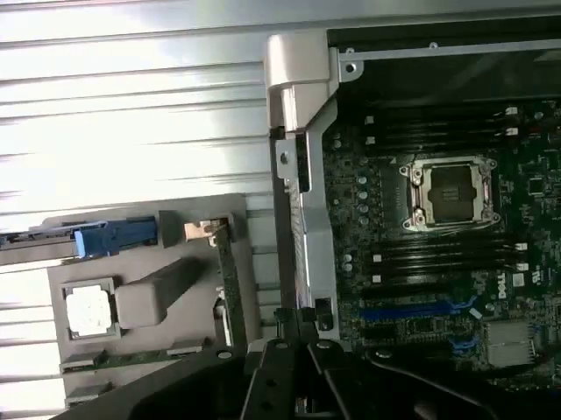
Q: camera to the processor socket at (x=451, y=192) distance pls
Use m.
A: Estimated at 0.348 meters.
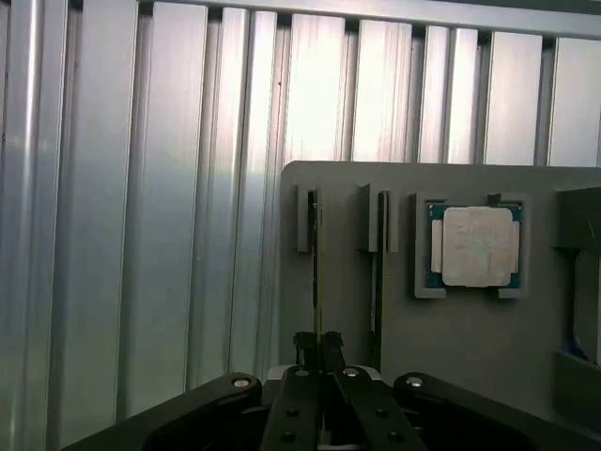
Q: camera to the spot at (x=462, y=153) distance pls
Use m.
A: Estimated at 0.218 meters.
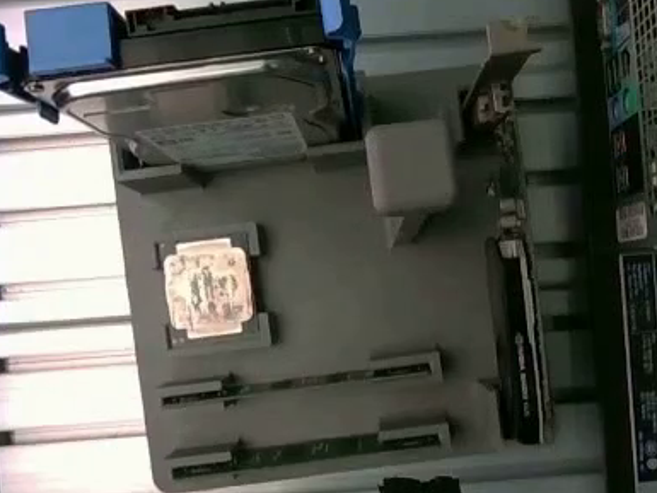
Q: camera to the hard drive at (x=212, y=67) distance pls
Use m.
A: Estimated at 0.222 meters.
